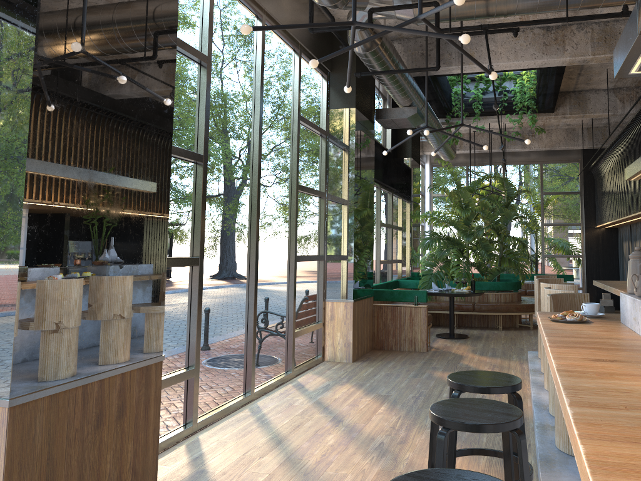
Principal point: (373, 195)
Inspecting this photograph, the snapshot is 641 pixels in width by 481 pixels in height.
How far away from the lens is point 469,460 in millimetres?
3746

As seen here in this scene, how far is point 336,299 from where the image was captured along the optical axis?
23.4 ft

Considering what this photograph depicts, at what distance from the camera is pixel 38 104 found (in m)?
2.46

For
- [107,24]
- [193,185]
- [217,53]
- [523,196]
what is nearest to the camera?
[107,24]

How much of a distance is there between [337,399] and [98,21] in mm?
3858

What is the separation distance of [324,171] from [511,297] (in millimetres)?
5084

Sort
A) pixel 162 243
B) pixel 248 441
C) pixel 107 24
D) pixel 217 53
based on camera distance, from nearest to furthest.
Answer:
pixel 107 24
pixel 162 243
pixel 248 441
pixel 217 53

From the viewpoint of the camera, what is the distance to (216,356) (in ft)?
15.4

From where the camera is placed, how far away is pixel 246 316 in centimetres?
522

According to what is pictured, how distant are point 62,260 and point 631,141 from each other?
30.0 feet

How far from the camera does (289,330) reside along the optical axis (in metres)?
6.16

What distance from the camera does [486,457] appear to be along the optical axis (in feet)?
12.5

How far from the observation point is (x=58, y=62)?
257 centimetres

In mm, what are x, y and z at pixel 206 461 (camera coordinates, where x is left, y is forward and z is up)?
(1107, 3687, -1763)

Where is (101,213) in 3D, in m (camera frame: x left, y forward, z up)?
(1.38, 2.82, -0.09)

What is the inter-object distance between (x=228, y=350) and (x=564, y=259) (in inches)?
442

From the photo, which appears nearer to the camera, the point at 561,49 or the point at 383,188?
the point at 561,49

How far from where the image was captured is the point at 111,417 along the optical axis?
2.86m

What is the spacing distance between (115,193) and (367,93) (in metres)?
5.37

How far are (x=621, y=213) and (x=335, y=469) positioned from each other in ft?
28.7

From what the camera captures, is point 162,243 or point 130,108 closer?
point 130,108

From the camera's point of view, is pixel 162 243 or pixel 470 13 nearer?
pixel 162 243

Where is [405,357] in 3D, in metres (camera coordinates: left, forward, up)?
(-0.43, 7.34, -2.14)
